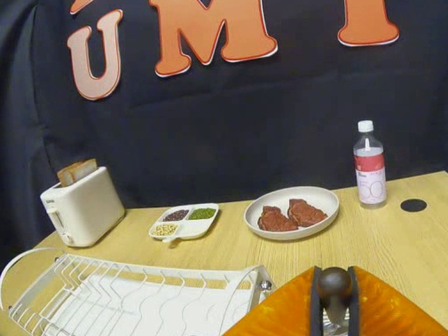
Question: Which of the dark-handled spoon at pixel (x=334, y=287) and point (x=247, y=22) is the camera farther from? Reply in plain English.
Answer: The more distant is point (x=247, y=22).

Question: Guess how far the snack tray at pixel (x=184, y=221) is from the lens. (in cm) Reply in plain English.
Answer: 64.5 cm from the camera.

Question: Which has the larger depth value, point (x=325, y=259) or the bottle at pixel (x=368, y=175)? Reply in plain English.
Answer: That's the bottle at pixel (x=368, y=175).

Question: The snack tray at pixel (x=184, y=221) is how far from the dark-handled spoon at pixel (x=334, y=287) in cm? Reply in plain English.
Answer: Somewhere around 56.1 cm.

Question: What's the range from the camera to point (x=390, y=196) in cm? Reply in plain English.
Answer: Looks like 52.6 cm.

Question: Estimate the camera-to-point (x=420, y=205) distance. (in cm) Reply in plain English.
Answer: It's 44.7 cm away.

